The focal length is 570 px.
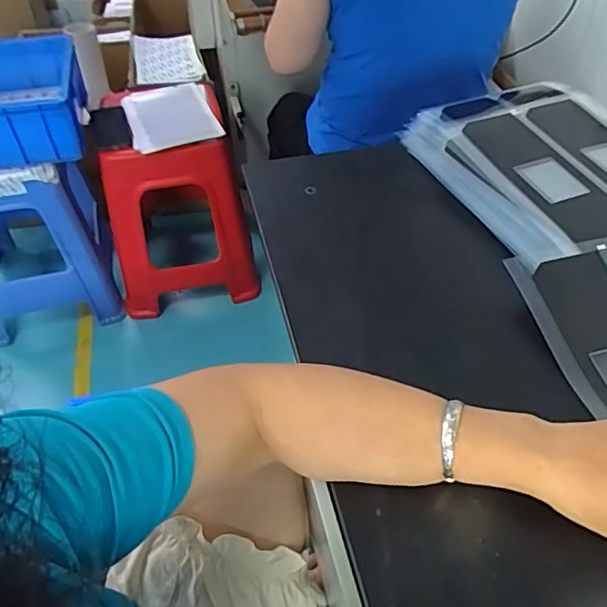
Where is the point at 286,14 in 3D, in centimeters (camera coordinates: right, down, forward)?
(-2.8, -47.0, 93.0)

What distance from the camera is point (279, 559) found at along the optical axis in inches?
20.04

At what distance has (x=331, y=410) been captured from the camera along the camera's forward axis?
414 mm

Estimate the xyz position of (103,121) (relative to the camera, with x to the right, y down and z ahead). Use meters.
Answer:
(-0.436, -0.398, 1.249)

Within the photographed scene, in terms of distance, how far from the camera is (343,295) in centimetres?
55.9

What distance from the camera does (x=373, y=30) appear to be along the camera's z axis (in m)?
0.86

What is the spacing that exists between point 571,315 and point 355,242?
21.8cm

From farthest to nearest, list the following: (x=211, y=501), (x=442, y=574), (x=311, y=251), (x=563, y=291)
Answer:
(x=311, y=251) → (x=563, y=291) → (x=211, y=501) → (x=442, y=574)

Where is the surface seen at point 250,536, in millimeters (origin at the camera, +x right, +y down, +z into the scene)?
(-46, 200, 491)

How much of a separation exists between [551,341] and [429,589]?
0.821ft

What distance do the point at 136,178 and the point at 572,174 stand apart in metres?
0.88

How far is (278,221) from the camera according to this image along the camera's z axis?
62.0 centimetres

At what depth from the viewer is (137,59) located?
4.840 ft

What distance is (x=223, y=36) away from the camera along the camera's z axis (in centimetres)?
128.6

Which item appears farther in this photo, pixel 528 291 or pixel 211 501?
pixel 528 291

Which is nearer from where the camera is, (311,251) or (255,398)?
(255,398)

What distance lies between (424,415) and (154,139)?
1.01 m

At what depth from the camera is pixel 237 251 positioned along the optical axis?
143.8cm

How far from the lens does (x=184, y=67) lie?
1505 millimetres

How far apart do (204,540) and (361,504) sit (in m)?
0.15

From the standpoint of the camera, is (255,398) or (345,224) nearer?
(255,398)

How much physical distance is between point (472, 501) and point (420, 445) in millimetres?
64

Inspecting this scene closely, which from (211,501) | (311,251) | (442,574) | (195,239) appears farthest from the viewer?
(195,239)
